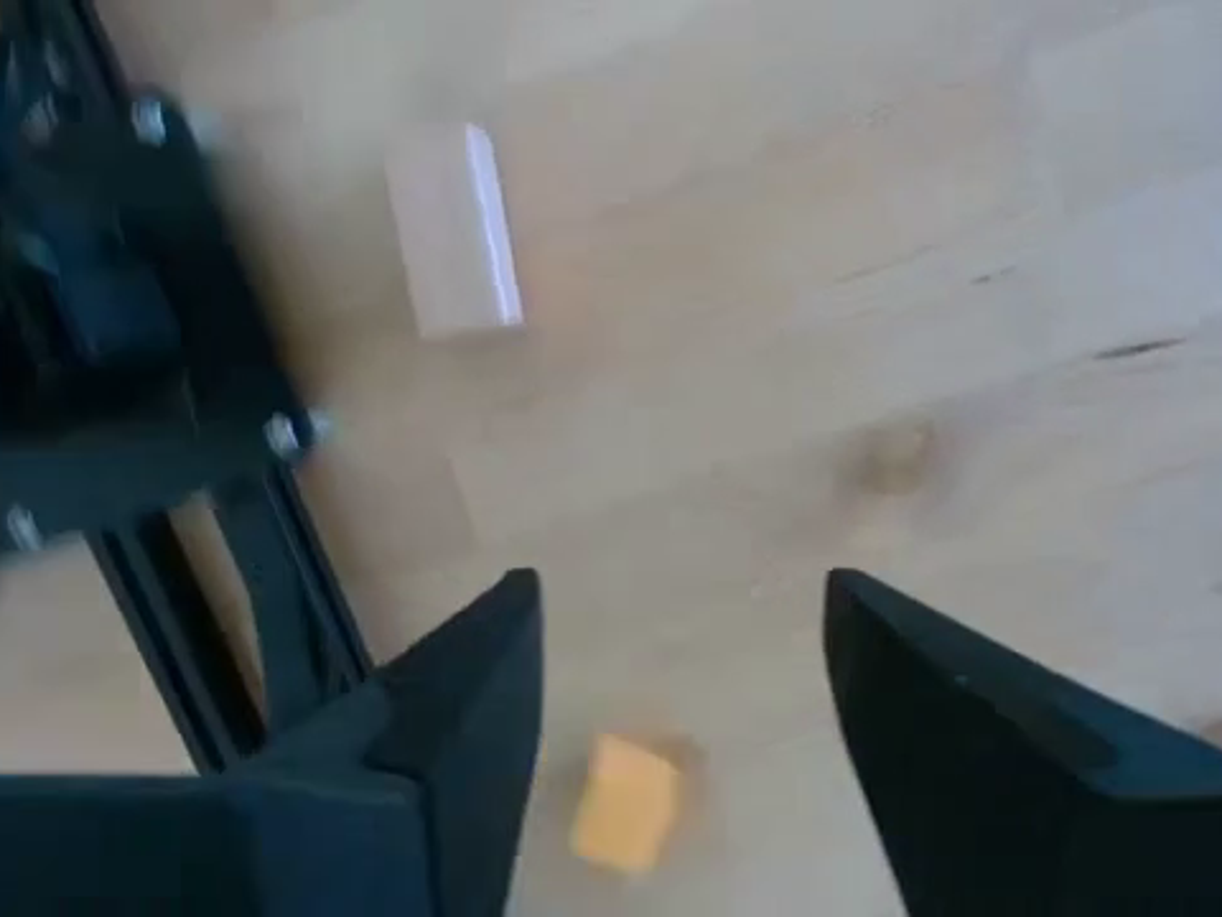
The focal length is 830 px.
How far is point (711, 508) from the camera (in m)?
0.30
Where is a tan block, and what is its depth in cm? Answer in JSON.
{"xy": [454, 230], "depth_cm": 27.5}
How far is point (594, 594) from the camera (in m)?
0.31
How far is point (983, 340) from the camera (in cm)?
27.1
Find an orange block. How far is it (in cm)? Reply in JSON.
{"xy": [627, 803], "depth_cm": 30.8}
